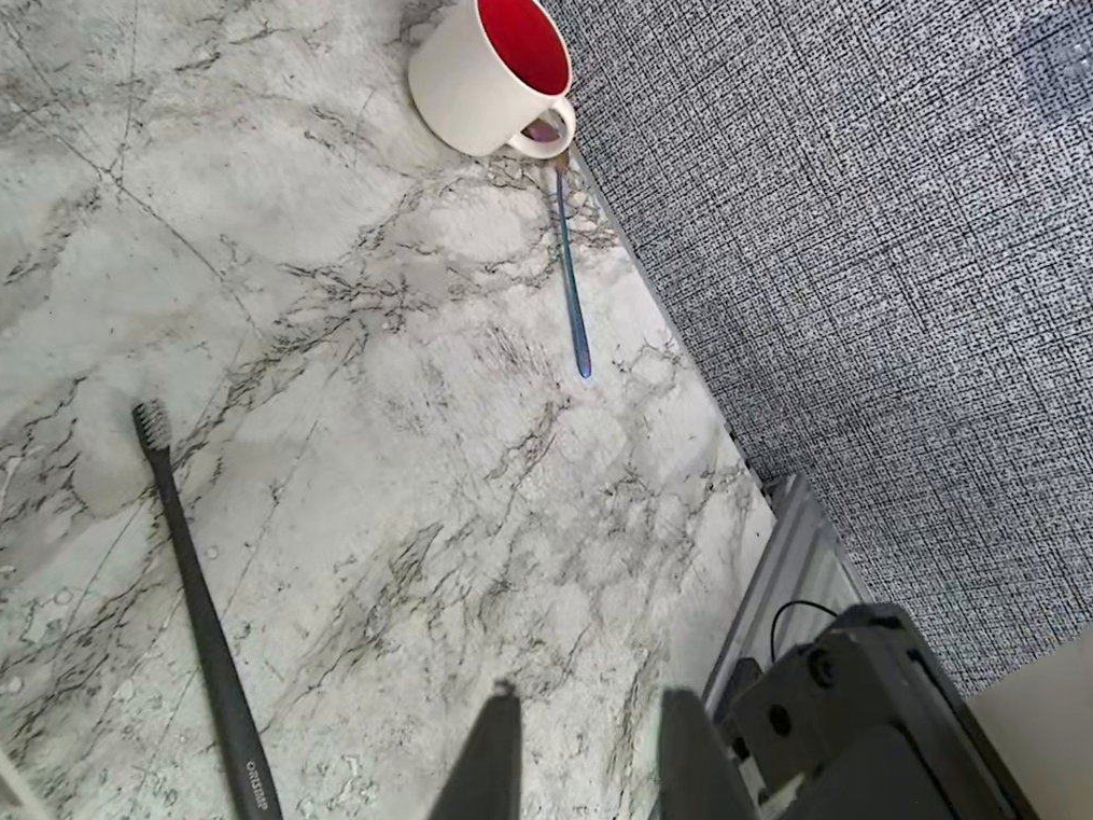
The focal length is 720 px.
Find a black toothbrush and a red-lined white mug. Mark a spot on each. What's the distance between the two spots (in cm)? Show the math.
Black toothbrush: pixel (243, 753), depth ≈ 28.4 cm
Red-lined white mug: pixel (487, 75), depth ≈ 44.2 cm
Offset across the image ≈ 30.8 cm
Depth offset = 44.2 − 28.4 = 15.8 cm
Straight-line distance = √(offset across the image² + depth offset²) = √(30.8² + 15.8²) = 34.6 cm
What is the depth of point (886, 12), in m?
0.532
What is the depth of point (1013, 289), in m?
0.561
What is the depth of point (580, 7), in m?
0.639
